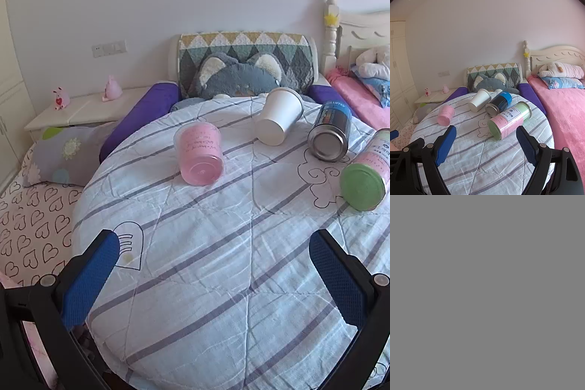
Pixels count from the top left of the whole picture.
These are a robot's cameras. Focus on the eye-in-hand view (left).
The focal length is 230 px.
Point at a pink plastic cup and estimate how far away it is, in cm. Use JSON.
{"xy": [199, 154], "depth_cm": 27.5}
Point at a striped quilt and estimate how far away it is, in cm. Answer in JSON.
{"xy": [218, 255], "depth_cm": 22.0}
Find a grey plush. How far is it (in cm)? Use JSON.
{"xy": [236, 79], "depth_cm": 91.5}
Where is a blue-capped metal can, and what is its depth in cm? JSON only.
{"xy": [329, 134], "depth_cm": 29.4}
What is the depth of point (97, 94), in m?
1.361
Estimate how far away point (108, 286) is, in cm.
19.2
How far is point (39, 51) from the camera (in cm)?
118.4
